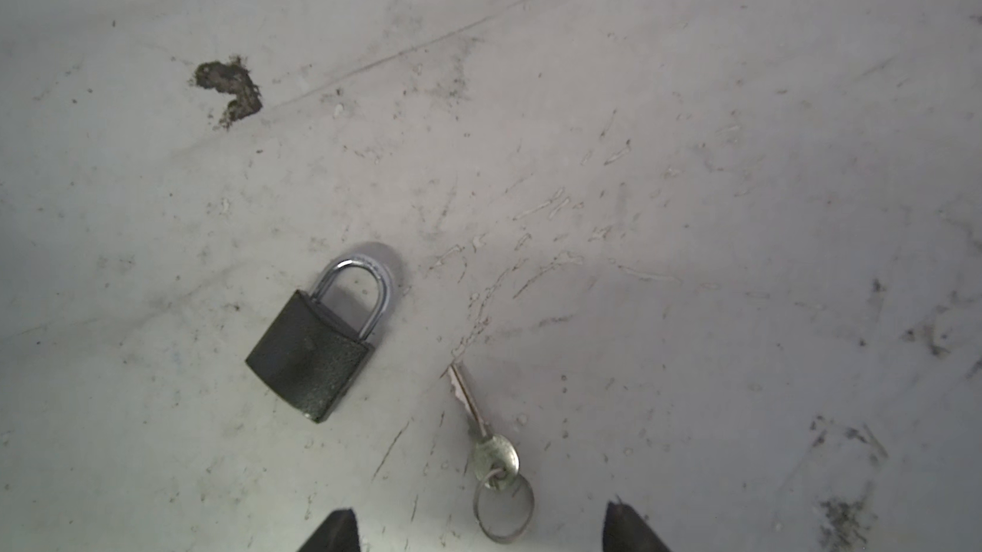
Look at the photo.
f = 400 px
- Imagine showing someone this image flipped left-to-right; which object would they see farther left, the black padlock or the silver key at pixel <493, 452>?
- The silver key.
- Would a left-to-right scan of this photo reach the black padlock before the silver key at pixel <493, 452>?
- Yes.
